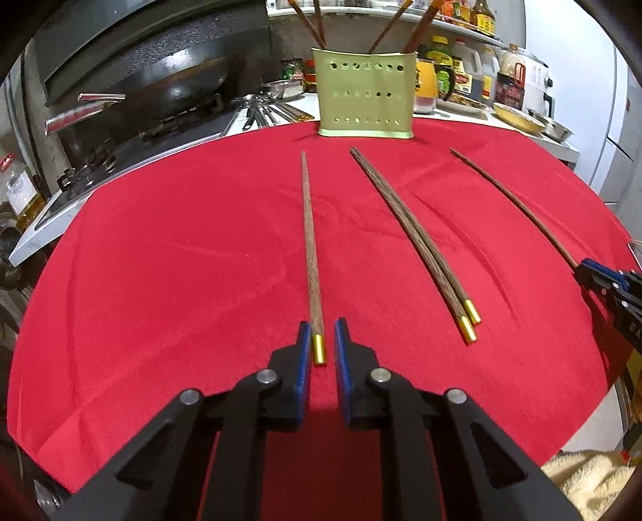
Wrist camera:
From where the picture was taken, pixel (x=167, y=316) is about 5.7 inches away.
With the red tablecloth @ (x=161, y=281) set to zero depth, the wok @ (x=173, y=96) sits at 7.6 inches.
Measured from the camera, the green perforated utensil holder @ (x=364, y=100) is 10.8 inches away.
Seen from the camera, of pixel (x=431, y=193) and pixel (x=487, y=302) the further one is pixel (x=431, y=193).
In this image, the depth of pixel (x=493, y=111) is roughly 22.2 inches.
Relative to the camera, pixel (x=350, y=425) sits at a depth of 2.5 inches.
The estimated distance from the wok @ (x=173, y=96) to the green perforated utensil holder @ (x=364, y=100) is 16.1 inches.
